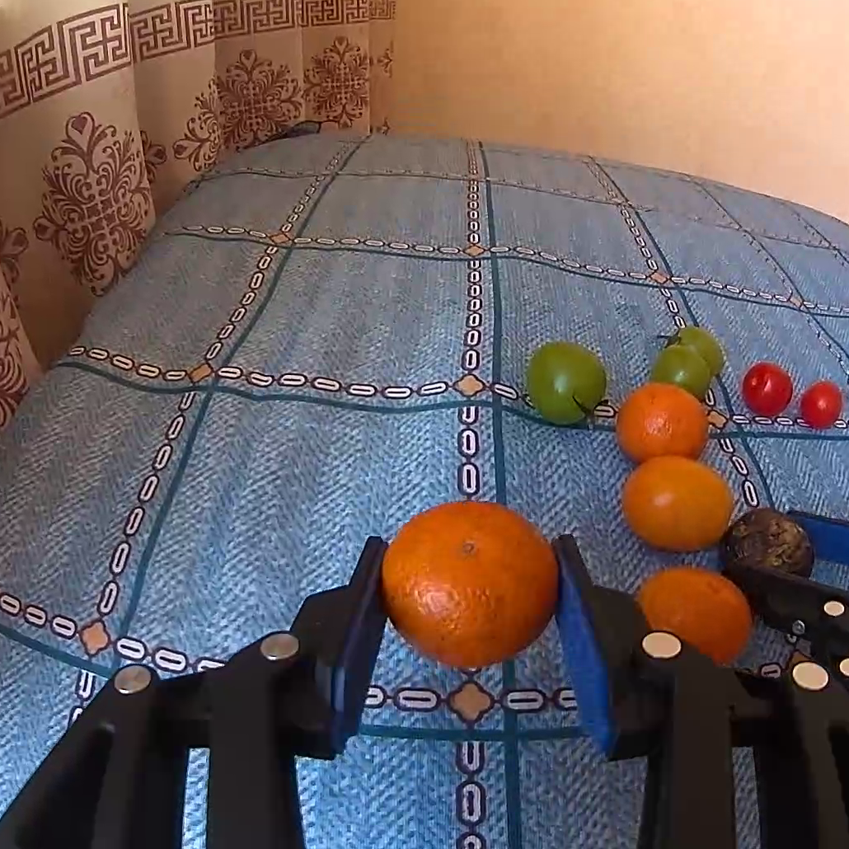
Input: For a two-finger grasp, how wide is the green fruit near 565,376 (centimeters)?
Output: 3.4 centimeters
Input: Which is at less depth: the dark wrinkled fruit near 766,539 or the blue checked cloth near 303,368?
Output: the dark wrinkled fruit
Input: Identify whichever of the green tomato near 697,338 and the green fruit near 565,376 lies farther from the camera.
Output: the green tomato
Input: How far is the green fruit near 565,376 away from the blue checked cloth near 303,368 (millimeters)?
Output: 116 millimeters
